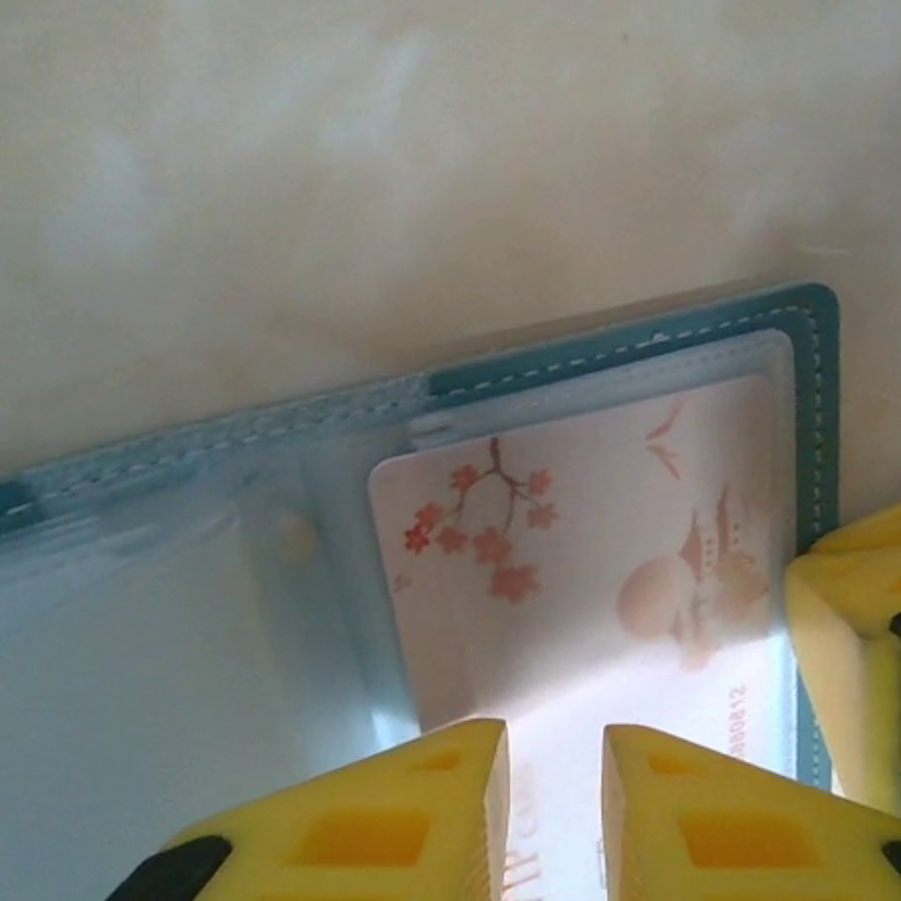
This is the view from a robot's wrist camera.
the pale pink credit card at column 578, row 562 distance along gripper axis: 2 centimeters
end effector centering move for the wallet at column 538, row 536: left: 0 centimeters, up: 2 centimeters
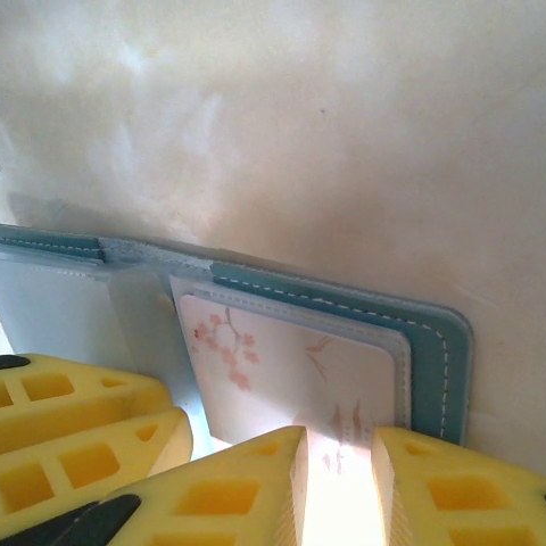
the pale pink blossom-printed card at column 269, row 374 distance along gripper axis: 1 centimeter
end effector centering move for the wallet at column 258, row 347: left: 2 centimeters, up: 2 centimeters
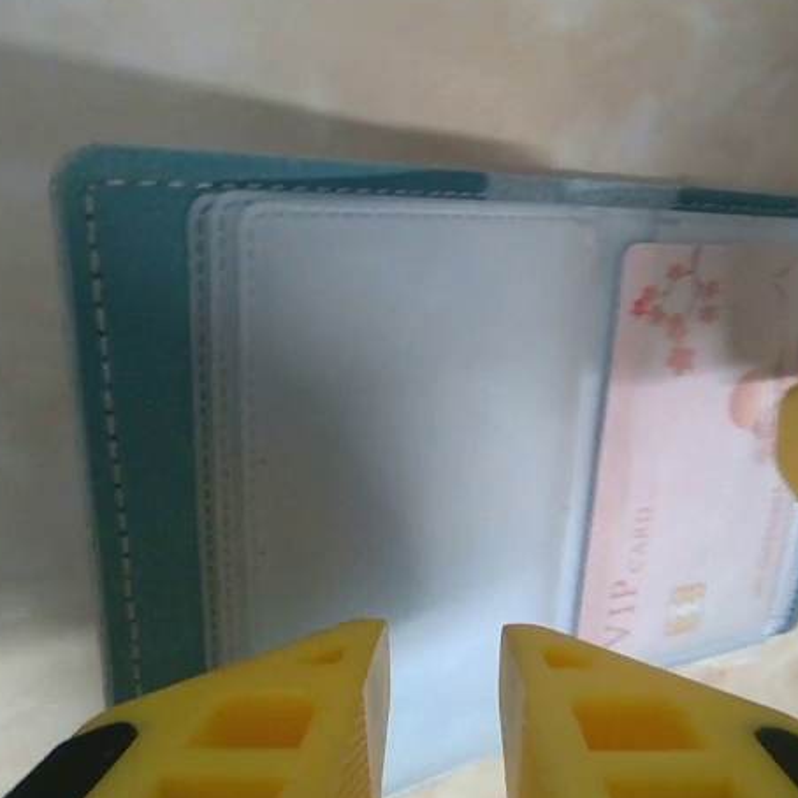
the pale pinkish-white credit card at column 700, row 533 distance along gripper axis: 5 centimeters
